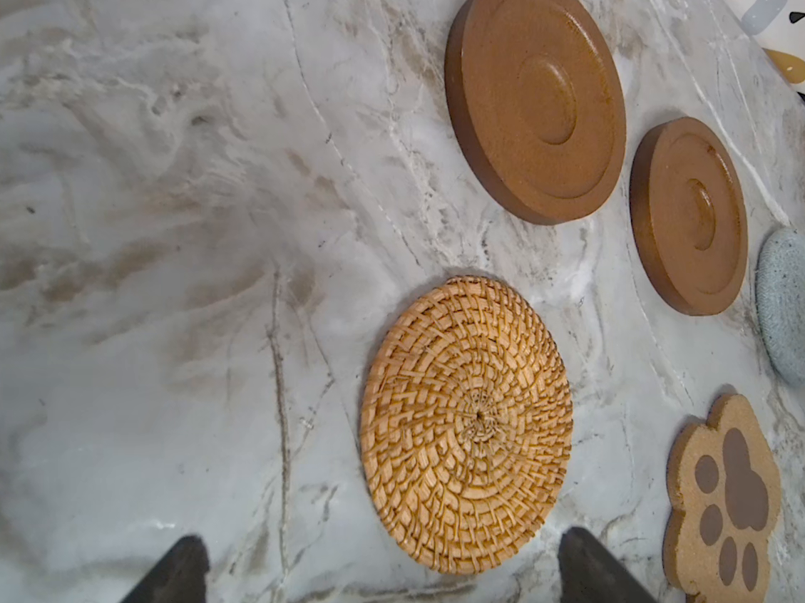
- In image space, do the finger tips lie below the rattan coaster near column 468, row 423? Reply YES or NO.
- YES
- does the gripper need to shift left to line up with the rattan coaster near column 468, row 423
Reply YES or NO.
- NO
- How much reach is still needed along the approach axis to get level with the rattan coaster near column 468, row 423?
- Around 8.2 centimetres
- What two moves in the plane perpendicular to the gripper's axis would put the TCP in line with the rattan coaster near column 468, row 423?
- Right by 3.4 centimetres, then down by 4.2 centimetres
